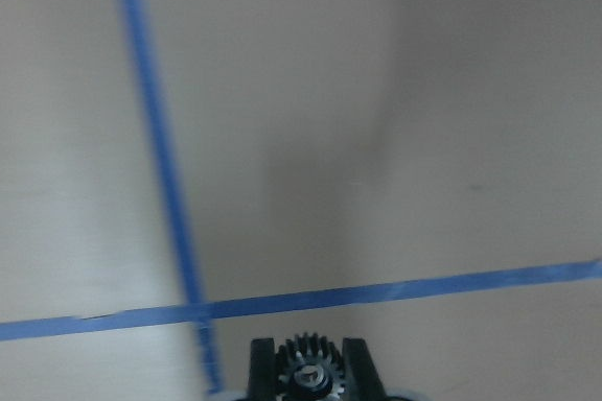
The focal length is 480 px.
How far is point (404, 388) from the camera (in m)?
0.27
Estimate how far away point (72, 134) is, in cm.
23.6
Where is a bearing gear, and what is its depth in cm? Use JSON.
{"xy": [310, 370], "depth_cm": 13.7}
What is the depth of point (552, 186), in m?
0.24
